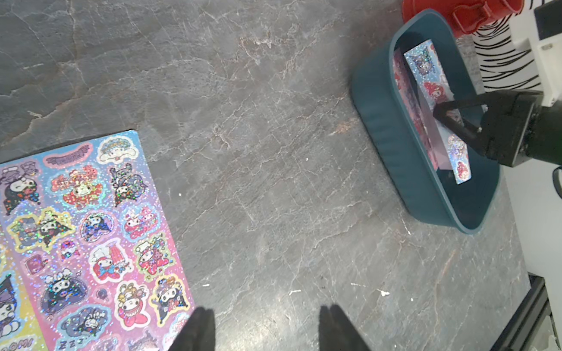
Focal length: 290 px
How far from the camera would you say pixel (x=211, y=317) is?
9.3 centimetres
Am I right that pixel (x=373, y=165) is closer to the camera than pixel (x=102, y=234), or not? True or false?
false
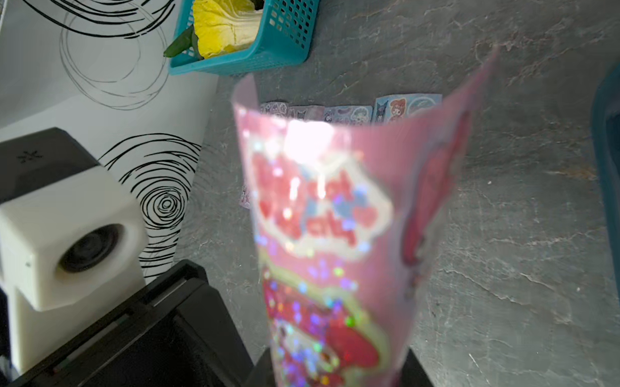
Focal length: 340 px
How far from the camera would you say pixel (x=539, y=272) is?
25.4 centimetres
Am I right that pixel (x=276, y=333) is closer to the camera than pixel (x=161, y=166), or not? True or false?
true
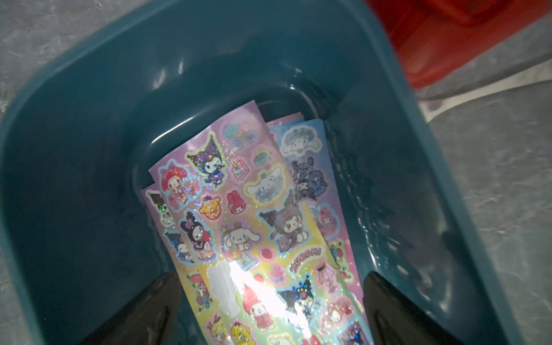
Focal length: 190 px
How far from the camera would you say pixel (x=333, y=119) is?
11.3 centimetres
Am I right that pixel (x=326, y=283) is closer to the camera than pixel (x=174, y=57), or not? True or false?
false
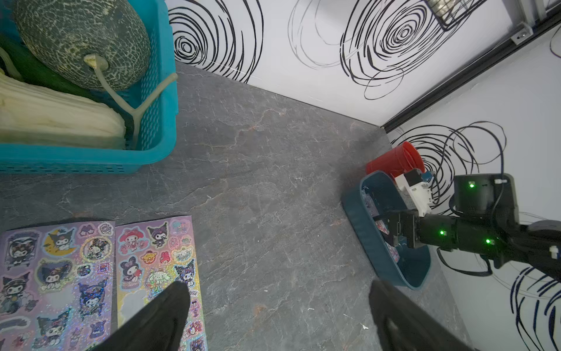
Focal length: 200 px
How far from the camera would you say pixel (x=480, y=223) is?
32.5 centimetres
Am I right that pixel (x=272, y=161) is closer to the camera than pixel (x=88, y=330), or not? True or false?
false
